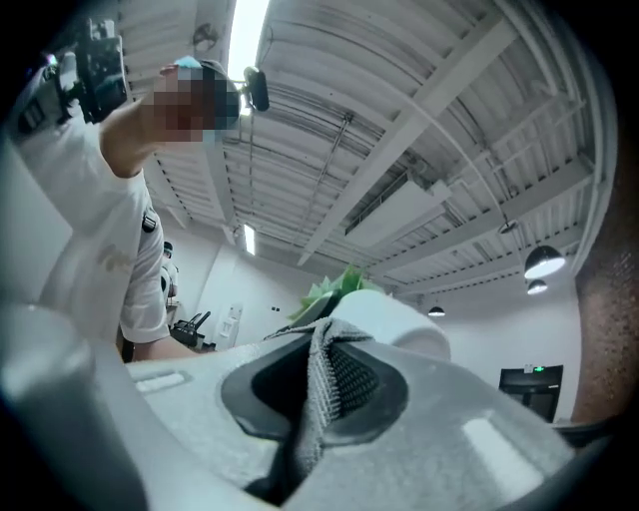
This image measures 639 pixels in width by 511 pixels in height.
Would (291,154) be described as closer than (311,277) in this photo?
Yes

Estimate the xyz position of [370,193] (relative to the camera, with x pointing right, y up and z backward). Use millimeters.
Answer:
(671, 863, -1910)

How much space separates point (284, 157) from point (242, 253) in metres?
2.96

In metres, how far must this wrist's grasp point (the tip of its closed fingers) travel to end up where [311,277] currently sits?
4.22

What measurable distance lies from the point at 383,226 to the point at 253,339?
3.90m

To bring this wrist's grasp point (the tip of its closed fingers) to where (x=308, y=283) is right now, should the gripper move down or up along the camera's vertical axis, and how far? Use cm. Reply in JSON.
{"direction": "down", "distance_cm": 73.3}

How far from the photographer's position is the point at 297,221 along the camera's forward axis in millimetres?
2866

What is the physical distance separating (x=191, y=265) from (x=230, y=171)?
9.611ft

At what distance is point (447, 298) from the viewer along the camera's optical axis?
4.19 meters

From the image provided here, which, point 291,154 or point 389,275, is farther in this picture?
point 389,275

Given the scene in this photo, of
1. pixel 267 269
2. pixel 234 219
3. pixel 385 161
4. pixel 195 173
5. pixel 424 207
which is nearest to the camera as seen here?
pixel 385 161

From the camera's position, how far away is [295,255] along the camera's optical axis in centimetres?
426.6

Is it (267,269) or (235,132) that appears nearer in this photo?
(235,132)

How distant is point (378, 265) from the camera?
12.266 ft

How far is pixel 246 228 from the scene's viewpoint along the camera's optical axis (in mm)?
2207

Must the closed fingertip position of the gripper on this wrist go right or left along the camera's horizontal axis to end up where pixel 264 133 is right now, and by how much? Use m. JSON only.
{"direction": "left", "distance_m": 0.652}

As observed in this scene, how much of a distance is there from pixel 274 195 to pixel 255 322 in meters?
3.10

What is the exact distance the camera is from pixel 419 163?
1279 millimetres

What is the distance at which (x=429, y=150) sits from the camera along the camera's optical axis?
117.7 centimetres

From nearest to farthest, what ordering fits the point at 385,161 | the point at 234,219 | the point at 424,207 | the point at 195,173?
the point at 385,161, the point at 424,207, the point at 195,173, the point at 234,219

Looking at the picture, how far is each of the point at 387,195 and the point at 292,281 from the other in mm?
3277

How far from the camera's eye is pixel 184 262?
321.8 centimetres

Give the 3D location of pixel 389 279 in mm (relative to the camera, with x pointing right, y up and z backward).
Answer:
(2177, -756, -4535)

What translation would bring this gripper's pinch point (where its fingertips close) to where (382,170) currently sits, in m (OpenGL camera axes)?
(0.601, 0.890, -1.179)

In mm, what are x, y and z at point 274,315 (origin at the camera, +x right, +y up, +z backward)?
(-1247, -1564, -3697)

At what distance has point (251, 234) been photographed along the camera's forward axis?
2.34 meters

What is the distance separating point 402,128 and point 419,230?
6.120 feet
